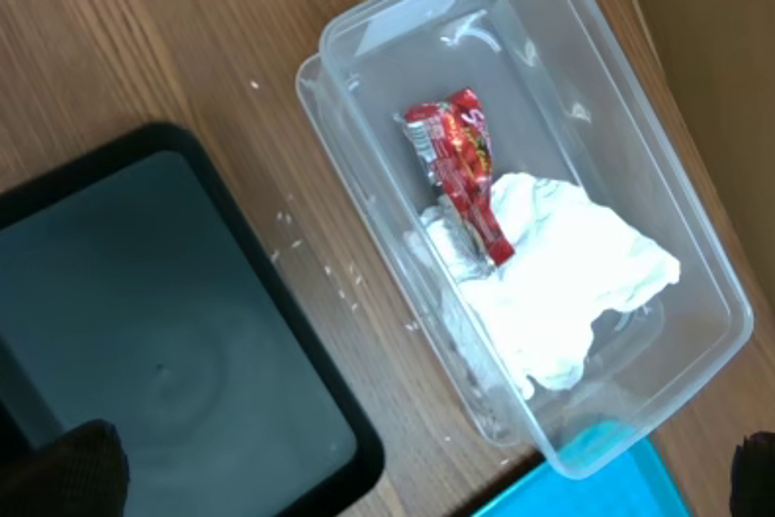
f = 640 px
Tell the distance of the fingers tips to the red wrapper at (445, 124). Give it in centimeters. Format: JSON
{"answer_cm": 39.2}
